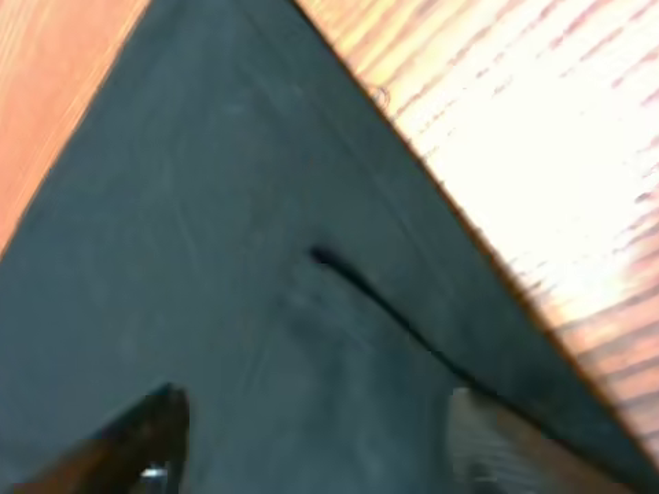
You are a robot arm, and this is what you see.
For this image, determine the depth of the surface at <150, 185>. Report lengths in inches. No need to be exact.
Roughly 9 in
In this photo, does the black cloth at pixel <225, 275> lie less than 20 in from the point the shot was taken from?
Yes
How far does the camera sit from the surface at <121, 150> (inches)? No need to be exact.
Roughly 10 in
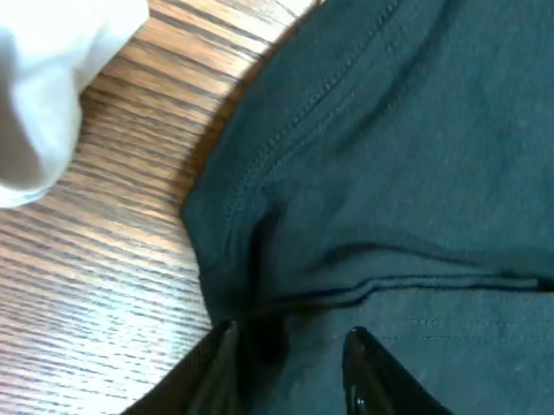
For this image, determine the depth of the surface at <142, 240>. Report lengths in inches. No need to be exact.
Roughly 5 in
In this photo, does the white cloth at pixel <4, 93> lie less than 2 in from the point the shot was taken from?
No
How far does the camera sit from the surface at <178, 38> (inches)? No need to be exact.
Roughly 5 in
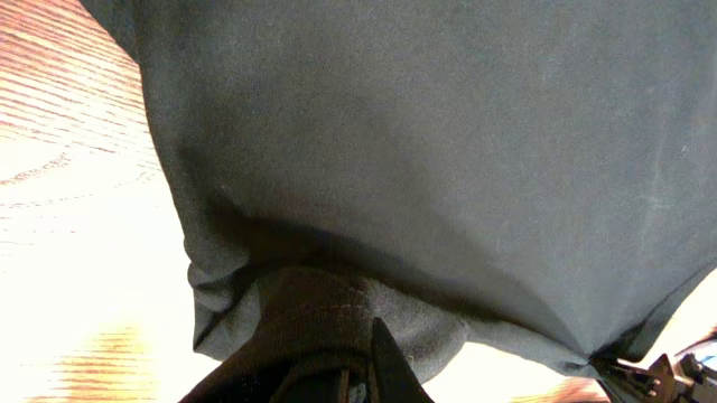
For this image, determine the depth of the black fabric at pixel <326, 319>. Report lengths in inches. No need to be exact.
Roughly 3 in
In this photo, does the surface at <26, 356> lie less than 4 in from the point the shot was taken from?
No
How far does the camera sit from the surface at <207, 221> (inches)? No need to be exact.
Roughly 7 in
